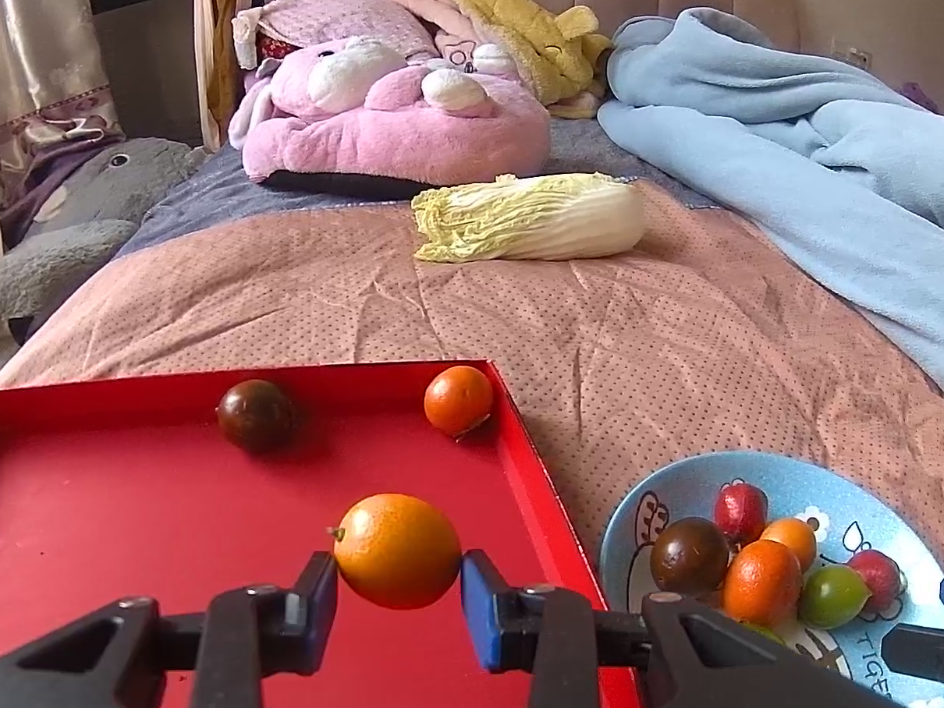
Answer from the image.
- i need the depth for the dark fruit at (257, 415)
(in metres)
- about 0.295 metres
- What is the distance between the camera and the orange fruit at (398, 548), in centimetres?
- about 14.4 centimetres
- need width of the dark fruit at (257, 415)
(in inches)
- about 1.6 inches
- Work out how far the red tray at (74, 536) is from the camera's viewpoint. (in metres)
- about 0.255 metres
